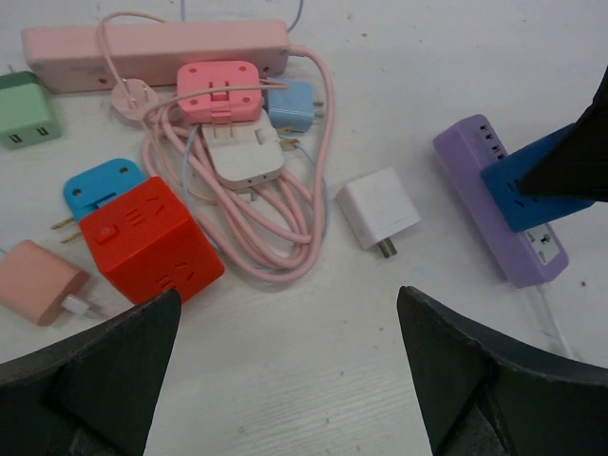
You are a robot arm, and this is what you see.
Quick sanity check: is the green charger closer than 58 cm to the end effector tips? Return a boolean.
true
